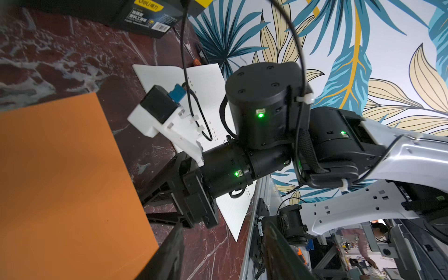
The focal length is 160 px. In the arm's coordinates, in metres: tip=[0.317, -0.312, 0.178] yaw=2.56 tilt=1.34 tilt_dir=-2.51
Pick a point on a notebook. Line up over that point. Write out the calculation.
Notebook: at (206, 80)
Going straight down, the gripper lands at: (122, 244)
Gap right in the picture ≈ 0.097 m
Gap up in the picture ≈ 0.399 m
Picture right, in the arm's axes = (cos(yaw), sin(yaw)) = (cos(2.56), sin(2.56)) = (-0.836, 0.549)
Picture up, in the arm's axes = (-sin(yaw), cos(yaw)) = (-0.549, -0.836)
Move = gap right · picture right + gap up · picture up = 0.097 · (-0.836, 0.549) + 0.399 · (-0.549, -0.836) = (-0.300, -0.280) m
Target = tip + move = (0.317, -0.312) + (-0.300, -0.280) = (0.017, -0.592) m
Distance to move = √((-0.300)² + (-0.280)²) = 0.410 m
Already lined up (within 0.02 m)? 0.410 ≥ 0.02, so no
